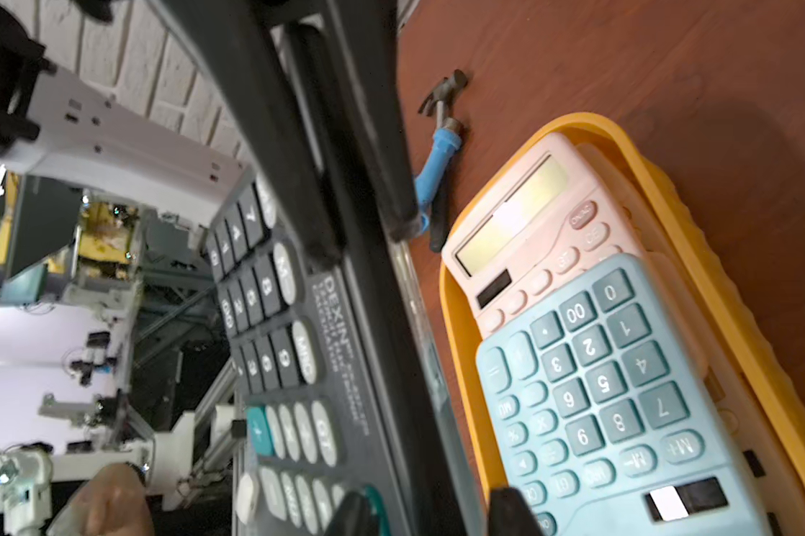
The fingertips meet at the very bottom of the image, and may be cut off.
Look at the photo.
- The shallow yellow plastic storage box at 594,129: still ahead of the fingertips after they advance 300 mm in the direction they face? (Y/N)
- N
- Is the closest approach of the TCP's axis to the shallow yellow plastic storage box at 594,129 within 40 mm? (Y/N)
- N
